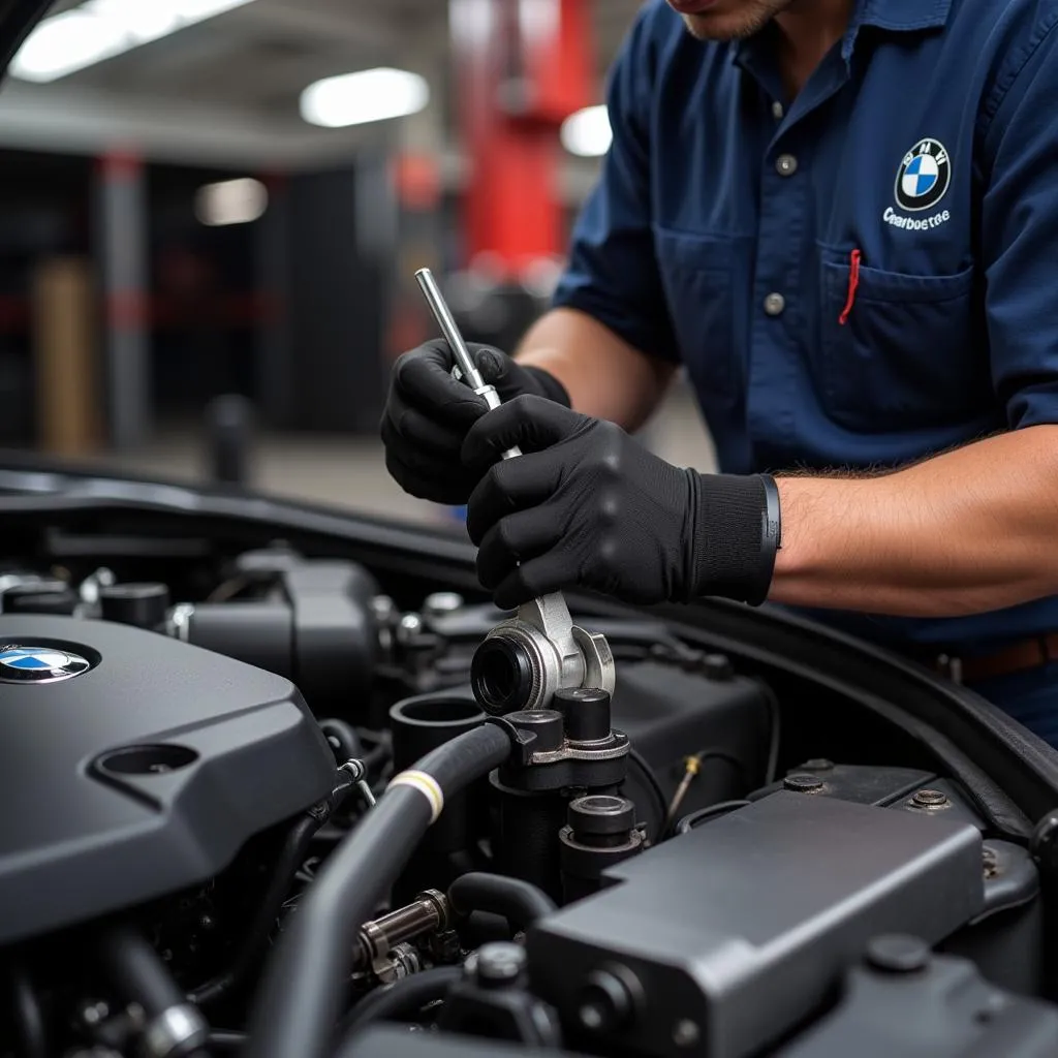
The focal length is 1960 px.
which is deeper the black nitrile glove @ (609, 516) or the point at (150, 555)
The point at (150, 555)

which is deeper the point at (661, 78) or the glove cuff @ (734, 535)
The point at (661, 78)

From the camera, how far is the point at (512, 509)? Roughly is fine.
46 inches

